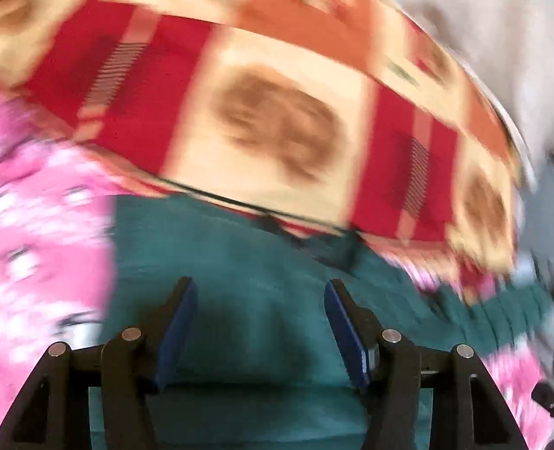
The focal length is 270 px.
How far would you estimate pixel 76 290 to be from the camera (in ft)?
0.580

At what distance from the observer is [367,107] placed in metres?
0.403

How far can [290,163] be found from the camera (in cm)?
38.1

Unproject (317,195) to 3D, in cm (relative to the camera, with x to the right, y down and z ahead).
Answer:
(6.1, -4.4, 39.8)

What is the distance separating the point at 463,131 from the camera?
0.465 metres

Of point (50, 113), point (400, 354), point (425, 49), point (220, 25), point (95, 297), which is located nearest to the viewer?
point (400, 354)

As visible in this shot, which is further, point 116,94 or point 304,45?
point 304,45

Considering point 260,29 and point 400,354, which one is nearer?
point 400,354

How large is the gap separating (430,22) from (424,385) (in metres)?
0.937

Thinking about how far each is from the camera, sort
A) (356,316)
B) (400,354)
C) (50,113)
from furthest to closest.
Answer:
(50,113)
(356,316)
(400,354)

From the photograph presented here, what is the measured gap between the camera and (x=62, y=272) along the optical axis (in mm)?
182

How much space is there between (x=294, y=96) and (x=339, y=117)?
3.14 inches

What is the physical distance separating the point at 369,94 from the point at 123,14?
440mm

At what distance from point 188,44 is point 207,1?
9.2 centimetres

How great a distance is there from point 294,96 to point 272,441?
41.5cm

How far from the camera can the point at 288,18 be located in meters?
0.345

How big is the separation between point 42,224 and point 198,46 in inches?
13.07

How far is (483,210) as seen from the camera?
50.0 centimetres

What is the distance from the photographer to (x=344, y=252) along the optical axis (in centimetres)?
38.2

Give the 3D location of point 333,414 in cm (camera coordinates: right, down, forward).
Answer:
(4.7, 14.8, 16.8)

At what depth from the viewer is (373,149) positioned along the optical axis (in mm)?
414

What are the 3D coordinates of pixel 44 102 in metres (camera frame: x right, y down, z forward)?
(-0.305, -0.163, 0.224)

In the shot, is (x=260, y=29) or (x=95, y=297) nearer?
(x=95, y=297)
